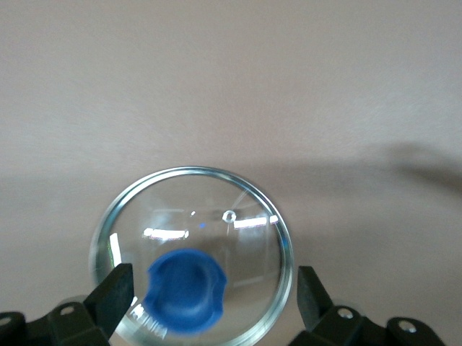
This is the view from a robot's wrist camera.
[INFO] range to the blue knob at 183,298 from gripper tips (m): 0.043
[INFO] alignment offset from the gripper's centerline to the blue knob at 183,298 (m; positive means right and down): -0.024, 0.025
